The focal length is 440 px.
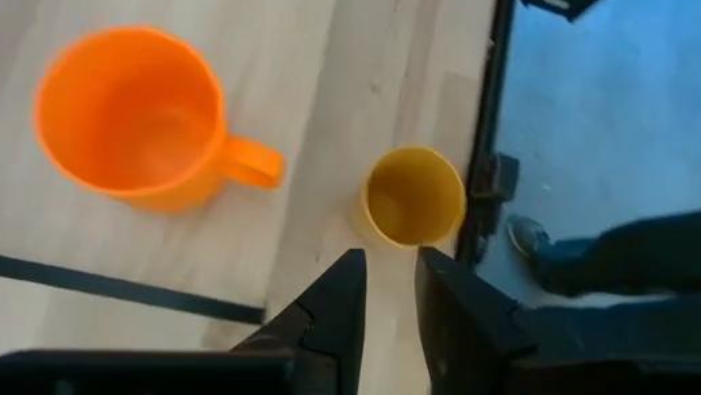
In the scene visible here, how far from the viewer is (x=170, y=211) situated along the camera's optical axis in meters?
0.281

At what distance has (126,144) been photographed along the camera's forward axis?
0.888 ft

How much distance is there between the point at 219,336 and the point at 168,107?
0.238 metres

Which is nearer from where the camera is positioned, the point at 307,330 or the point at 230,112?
the point at 307,330

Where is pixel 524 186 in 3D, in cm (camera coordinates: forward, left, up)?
(138.5, -55.3, 3.7)

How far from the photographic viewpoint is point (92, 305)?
1.312 ft

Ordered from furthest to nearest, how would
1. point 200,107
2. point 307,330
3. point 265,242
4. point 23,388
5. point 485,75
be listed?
point 485,75
point 265,242
point 200,107
point 307,330
point 23,388

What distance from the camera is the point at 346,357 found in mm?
62

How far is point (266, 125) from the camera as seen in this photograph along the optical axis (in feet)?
1.031

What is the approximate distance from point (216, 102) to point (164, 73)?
5.5 cm

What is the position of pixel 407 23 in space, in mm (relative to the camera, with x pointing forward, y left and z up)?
(515, -67, 205)

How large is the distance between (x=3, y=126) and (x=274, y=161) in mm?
193

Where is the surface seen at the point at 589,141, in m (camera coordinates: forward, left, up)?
(1.463, -0.805, 0.189)

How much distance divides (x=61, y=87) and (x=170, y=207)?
0.084 metres

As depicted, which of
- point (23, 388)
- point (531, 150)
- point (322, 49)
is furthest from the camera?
point (531, 150)

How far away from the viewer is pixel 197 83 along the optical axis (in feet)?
0.795

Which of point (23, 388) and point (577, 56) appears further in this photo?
point (577, 56)

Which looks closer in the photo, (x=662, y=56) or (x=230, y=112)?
(x=230, y=112)

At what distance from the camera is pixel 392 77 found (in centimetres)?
49.9

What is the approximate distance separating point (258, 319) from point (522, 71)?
143.3 centimetres

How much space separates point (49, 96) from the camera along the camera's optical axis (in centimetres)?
20.6

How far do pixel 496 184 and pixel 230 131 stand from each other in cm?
27.1

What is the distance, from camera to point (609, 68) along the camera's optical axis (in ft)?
5.021
